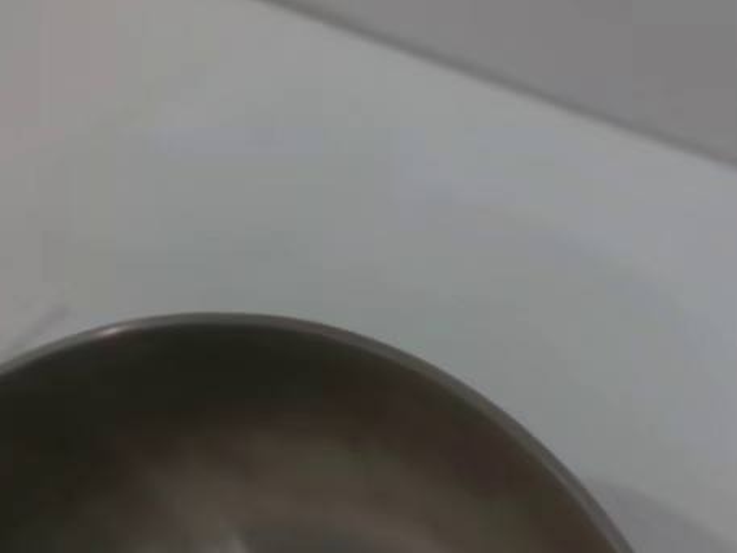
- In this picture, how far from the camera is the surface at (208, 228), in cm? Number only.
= 43.3
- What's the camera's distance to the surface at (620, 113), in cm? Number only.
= 43.1
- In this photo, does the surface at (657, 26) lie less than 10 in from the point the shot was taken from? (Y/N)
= N
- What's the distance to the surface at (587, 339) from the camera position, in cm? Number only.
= 36.0
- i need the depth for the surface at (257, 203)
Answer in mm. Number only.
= 437
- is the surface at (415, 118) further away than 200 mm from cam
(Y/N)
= Y
